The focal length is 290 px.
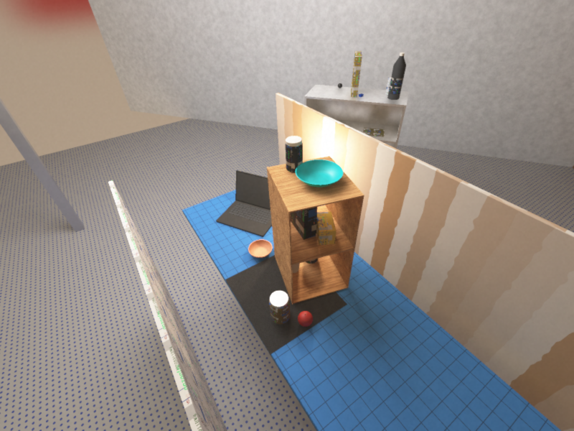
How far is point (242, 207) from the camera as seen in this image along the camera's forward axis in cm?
180.5

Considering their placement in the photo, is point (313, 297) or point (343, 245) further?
point (313, 297)

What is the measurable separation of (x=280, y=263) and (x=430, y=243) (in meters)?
0.654

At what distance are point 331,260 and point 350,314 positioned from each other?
0.301 meters

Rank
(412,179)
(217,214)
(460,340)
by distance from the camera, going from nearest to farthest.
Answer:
(412,179) → (460,340) → (217,214)

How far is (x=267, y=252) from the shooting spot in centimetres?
151.5

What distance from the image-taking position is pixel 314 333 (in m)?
1.179

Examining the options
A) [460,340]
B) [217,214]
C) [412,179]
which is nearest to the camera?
[412,179]

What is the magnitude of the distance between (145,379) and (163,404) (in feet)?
0.711

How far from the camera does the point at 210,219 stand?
1746 mm

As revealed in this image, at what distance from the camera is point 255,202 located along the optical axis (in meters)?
1.803

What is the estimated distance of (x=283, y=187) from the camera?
3.432ft

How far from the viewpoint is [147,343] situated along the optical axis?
2.039m

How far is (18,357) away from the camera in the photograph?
6.547 ft

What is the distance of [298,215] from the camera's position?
117.5 cm

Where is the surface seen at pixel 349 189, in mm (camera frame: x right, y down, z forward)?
(219, -90, 1022)

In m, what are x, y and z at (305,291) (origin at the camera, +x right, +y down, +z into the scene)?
(0.084, 0.347, 1.328)

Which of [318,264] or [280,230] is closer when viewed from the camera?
[280,230]

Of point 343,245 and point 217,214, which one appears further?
point 217,214

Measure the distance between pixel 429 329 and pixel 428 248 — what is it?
328mm

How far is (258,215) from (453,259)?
1040 millimetres

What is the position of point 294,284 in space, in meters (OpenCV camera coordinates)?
(0.035, 0.325, 1.357)

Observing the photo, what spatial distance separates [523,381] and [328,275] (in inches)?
32.28
